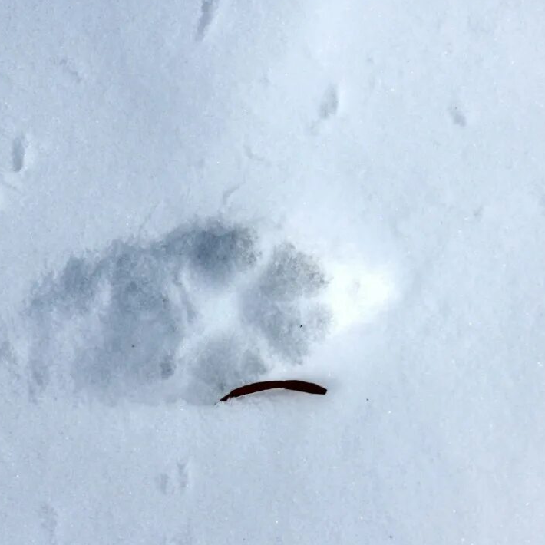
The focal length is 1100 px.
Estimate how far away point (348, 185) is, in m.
0.325
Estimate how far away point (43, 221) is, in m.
0.330
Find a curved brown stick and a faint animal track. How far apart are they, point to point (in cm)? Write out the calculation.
Curved brown stick: at (272, 385), depth ≈ 32.1 cm
Faint animal track: at (173, 316), depth ≈ 32.8 cm
Gap across the image ≈ 3.6 cm
Depth gap = 32.8 - 32.1 = 0.7 cm
Total distance = sqrt(gap across the image^2 + depth gap^2) = sqrt(3.6^2 + 0.7^2) = 3.7 cm
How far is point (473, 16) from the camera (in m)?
0.329
